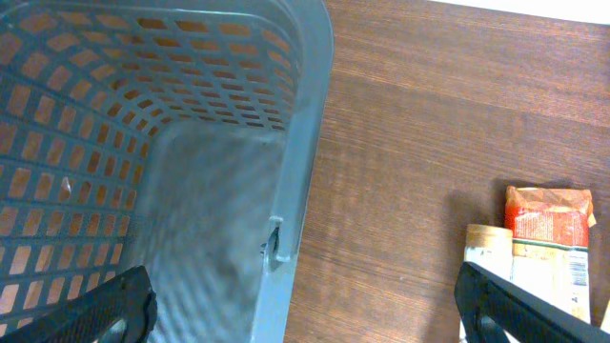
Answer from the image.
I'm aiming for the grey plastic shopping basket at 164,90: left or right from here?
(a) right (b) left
b
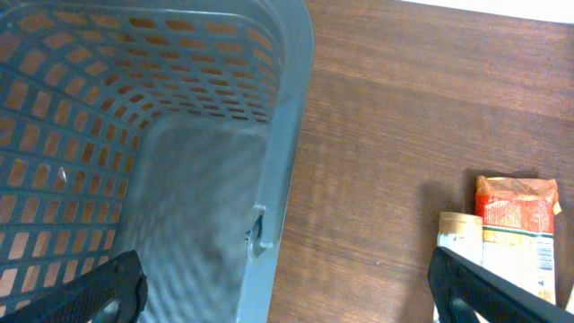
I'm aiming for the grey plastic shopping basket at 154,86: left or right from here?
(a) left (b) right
a
